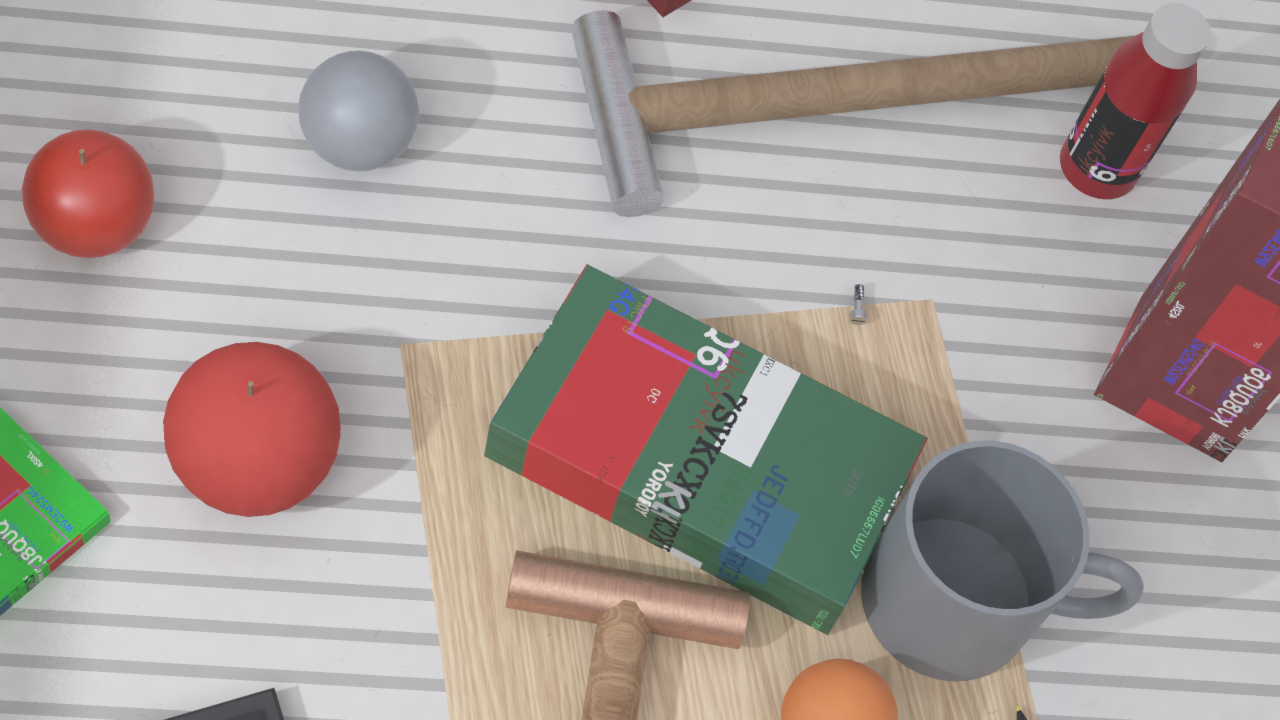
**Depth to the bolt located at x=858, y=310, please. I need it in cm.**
113.6 centimeters.

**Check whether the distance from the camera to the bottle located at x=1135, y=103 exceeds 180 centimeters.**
Nope.

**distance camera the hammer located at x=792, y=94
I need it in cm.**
117.3 centimeters.

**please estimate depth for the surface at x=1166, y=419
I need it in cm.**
112.8 centimeters.

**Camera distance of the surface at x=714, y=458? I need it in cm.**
105.5 centimeters.

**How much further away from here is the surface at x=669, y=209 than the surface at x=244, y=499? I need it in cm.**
15.2 centimeters.

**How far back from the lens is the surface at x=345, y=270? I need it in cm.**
111.8 centimeters.

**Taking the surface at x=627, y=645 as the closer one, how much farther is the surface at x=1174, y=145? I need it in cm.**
19.9 centimeters.

